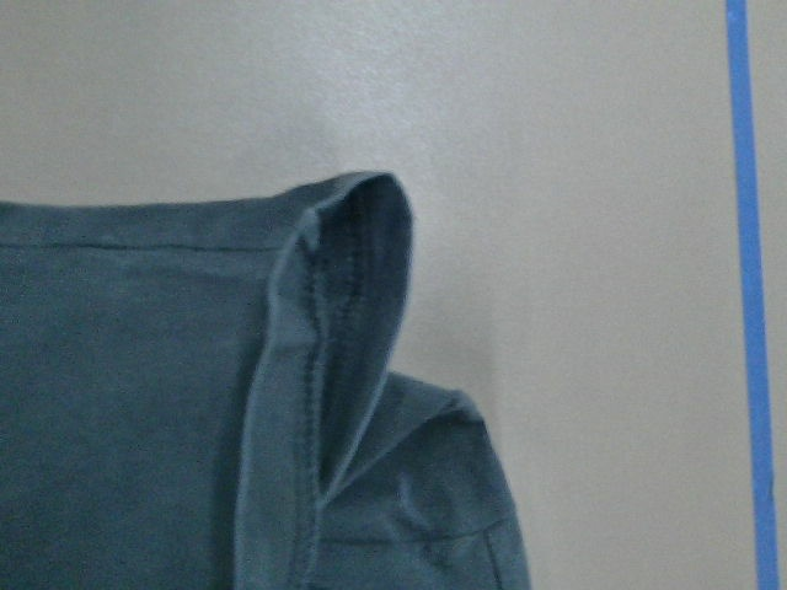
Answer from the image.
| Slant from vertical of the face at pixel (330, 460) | 49 deg |
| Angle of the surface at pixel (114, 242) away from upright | 67 deg |
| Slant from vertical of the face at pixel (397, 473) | 81 deg |
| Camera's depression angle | 76 deg |
